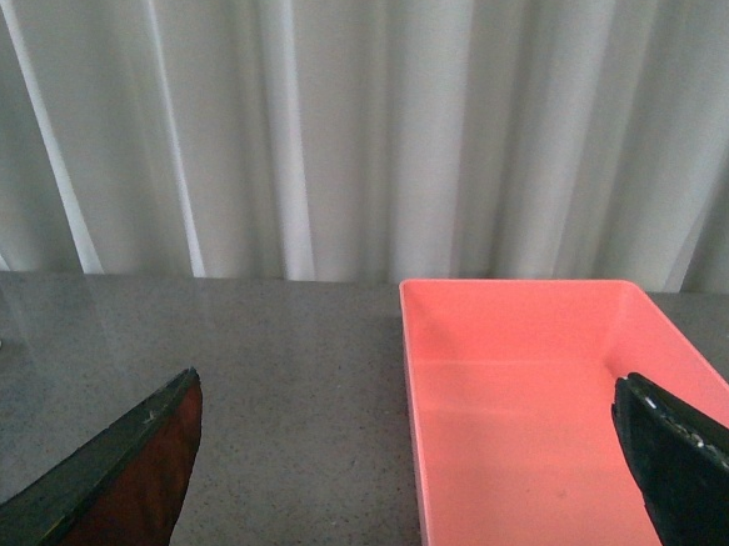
Question: Give a pixel on the pale curtain, and its distance along the optical axis in meters. If something is missing from the image, reply 'unknown'.
Answer: (335, 119), 0.60 metres

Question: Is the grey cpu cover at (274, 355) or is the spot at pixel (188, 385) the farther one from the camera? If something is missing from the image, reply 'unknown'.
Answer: unknown

